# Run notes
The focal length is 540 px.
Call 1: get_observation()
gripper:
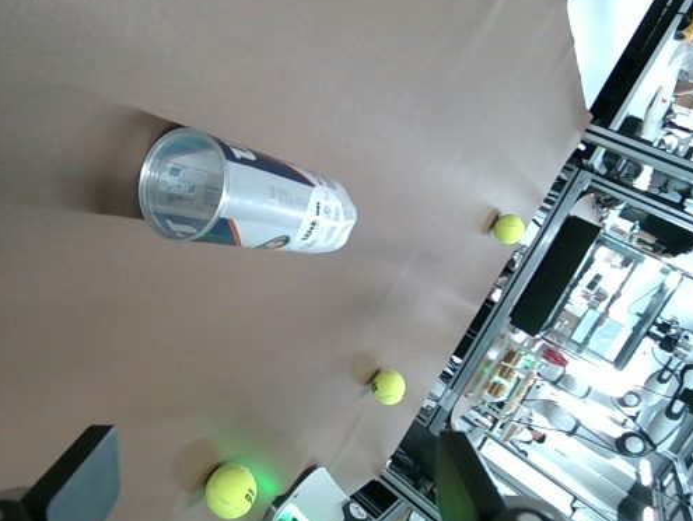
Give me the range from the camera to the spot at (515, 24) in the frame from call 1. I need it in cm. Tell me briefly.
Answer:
I'd estimate 77.6 centimeters.
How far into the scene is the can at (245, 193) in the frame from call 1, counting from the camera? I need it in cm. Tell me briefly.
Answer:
I'd estimate 36.1 centimeters.
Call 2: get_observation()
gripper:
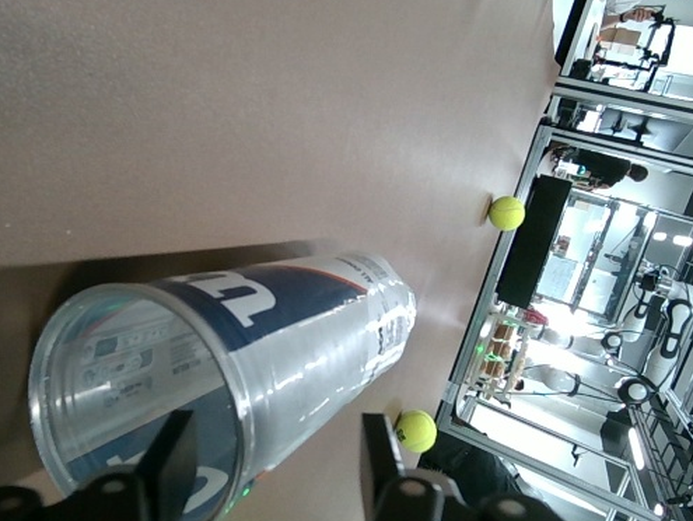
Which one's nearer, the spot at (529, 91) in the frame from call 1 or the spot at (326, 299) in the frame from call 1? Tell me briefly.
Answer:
The spot at (326, 299) in the frame from call 1.
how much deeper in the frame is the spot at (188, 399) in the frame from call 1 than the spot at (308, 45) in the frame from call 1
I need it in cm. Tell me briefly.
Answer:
Just about 12.3 centimeters.
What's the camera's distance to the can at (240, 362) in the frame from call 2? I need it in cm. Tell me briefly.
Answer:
The depth is 14.5 centimeters.
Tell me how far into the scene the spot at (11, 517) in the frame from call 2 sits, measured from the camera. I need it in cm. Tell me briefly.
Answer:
The depth is 10.1 centimeters.
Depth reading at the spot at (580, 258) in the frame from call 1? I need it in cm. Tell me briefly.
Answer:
Looks like 207.6 centimeters.
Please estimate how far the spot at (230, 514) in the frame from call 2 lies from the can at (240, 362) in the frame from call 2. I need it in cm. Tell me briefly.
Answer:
My estimate is 25.6 centimeters.
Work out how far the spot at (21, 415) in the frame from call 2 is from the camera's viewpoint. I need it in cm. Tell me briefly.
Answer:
That's 16.2 centimeters.
